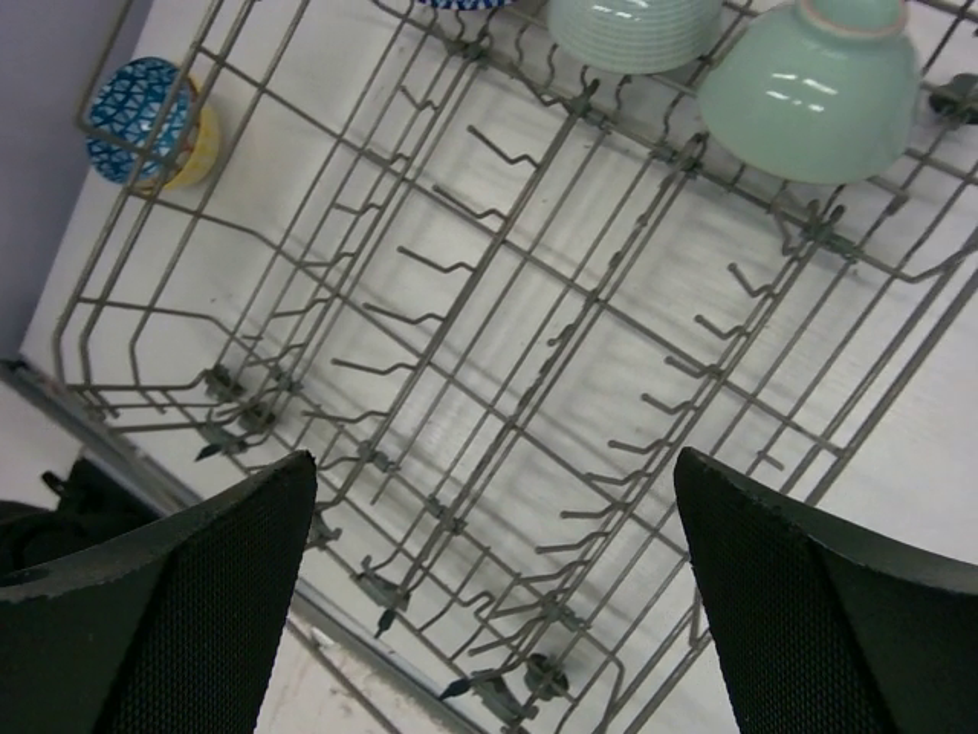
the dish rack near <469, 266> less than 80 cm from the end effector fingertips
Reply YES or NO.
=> YES
